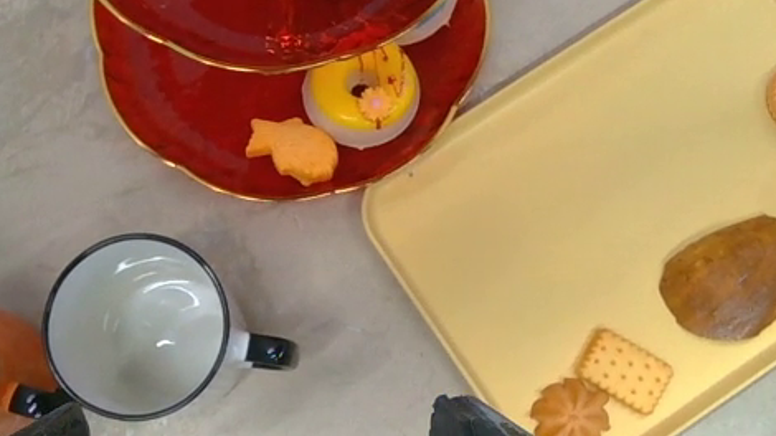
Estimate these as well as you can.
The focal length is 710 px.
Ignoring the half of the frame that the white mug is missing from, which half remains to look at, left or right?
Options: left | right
left

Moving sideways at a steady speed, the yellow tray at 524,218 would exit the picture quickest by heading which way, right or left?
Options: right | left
right

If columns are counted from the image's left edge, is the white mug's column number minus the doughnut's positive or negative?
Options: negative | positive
negative

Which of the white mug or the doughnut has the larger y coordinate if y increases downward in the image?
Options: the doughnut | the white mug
the white mug

